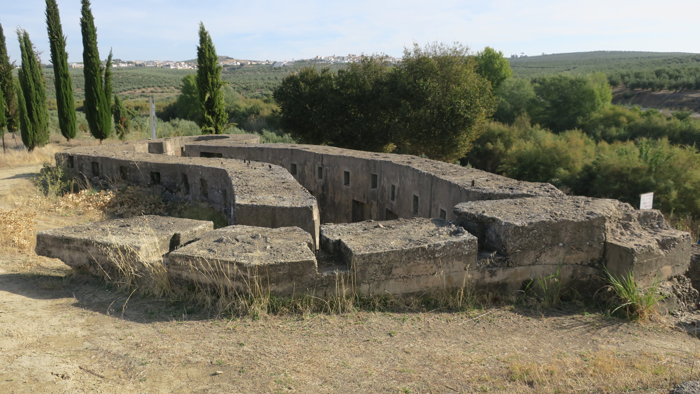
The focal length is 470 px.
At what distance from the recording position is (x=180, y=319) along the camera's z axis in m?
4.14

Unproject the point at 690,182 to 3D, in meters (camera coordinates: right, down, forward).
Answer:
(10.13, -0.43, 13.97)

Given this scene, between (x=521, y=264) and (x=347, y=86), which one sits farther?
(x=347, y=86)

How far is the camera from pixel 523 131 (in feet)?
89.1

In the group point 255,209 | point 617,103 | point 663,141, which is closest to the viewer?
point 255,209

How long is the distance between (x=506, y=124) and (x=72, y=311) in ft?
94.6

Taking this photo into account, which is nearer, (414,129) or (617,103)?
(414,129)

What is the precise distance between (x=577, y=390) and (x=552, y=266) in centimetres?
203

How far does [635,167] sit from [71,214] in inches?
629

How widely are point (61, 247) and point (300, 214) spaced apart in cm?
273

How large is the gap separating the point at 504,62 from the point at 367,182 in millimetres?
37345

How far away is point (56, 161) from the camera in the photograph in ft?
40.6

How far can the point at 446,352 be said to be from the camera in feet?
12.4

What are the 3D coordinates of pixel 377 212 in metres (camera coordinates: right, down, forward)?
(0.62, 0.36, 10.50)

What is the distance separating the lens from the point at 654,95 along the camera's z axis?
4344cm

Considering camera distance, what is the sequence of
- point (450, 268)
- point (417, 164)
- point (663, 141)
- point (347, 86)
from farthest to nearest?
point (347, 86) → point (663, 141) → point (417, 164) → point (450, 268)

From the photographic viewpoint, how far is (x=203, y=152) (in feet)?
48.9

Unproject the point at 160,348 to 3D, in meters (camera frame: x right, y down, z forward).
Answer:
(-1.46, 1.17, 3.62)

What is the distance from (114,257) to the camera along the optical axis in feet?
15.8

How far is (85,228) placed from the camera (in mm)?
5395

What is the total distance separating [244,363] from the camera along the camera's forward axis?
3.46m

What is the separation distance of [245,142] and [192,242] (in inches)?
442

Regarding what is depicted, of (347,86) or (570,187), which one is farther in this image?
(347,86)
